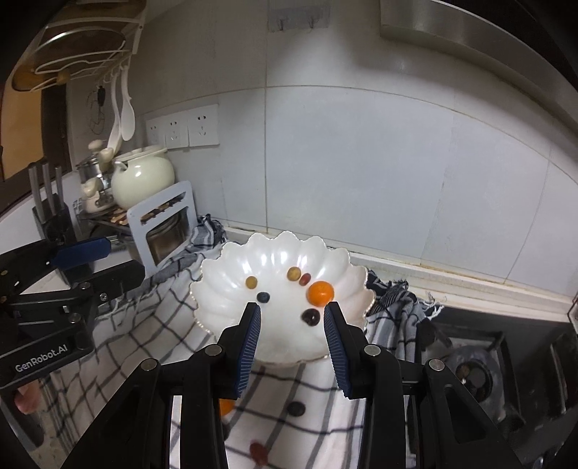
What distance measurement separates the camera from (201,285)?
0.339 metres

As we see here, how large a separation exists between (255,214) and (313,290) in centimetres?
22.4

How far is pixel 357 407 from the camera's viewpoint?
0.222 m

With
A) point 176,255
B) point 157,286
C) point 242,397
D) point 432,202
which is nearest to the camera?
point 242,397

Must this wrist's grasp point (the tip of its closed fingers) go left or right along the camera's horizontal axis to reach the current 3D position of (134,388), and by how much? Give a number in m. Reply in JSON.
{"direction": "left", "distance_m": 0.055}

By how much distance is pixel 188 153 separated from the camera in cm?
46.1

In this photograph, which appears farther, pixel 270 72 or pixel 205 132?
pixel 205 132

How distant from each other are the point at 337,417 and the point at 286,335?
0.498 feet

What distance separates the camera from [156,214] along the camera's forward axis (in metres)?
0.402

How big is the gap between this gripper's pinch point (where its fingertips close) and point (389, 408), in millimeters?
87

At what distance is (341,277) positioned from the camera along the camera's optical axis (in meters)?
0.408

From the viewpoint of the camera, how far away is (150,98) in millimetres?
400

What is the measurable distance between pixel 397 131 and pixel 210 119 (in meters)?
0.369

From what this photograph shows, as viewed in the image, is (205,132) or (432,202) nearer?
(432,202)

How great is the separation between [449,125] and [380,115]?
127 mm

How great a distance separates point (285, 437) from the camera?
19.9 cm

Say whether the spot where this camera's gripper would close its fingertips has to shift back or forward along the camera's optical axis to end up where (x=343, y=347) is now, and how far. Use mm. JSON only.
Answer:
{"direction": "back", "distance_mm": 45}

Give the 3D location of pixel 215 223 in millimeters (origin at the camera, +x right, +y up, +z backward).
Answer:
(-187, 60, -519)

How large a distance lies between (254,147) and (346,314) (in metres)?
0.354

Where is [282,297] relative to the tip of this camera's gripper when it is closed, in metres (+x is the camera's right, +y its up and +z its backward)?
(-0.018, -0.053, -0.266)

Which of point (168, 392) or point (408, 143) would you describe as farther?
point (408, 143)

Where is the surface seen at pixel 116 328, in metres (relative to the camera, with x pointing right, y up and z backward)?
(-0.327, -0.150, -0.299)

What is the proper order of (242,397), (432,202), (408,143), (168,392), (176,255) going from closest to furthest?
(168,392), (242,397), (408,143), (432,202), (176,255)

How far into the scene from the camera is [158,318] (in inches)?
13.19

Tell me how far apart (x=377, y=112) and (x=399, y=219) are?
20.2 centimetres

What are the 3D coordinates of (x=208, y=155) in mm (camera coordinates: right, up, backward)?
(-189, 209, -449)

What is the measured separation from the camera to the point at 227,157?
0.438 meters
